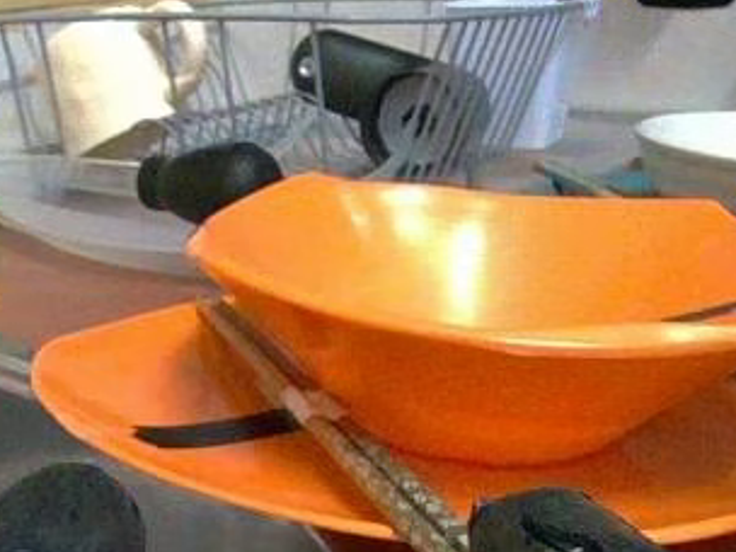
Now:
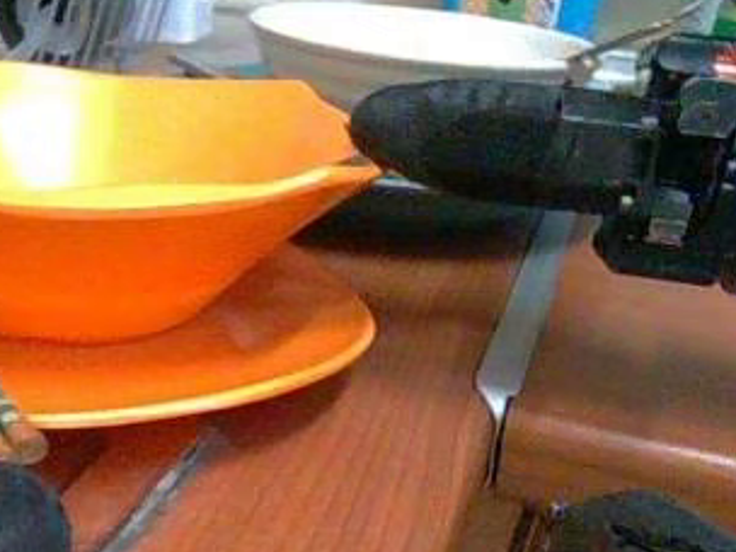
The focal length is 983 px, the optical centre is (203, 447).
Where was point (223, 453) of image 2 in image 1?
out of view
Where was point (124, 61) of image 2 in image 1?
[479, 169]
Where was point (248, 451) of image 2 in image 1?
out of view
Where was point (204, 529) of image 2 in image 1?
out of view
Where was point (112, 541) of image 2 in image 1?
out of view
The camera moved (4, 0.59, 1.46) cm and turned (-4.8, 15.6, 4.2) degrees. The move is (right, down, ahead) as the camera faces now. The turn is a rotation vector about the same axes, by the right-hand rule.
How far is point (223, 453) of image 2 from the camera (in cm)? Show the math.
Same point in image 1: out of view, so can't triangulate
Depth by eye ~ 26.4 cm
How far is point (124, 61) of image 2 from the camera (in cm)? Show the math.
Same point in image 1: (479, 169)
Lens distortion: small
Without the rotation = (479, 169) rotated by (4.8, -15.6, -4.2) degrees = (185, 79)
Parallax in x = 185 - 124 = 61 px
Pixels from centre = 185 - 203 = -18 px
Depth = (focal length * move right - pixels from centre * move ahead) / parallax = (983 * 4 - (-18) * 1.46) / 61 = (3932 - (-26.28)) / 61 = 3958.28 / 61 = 64.9 cm
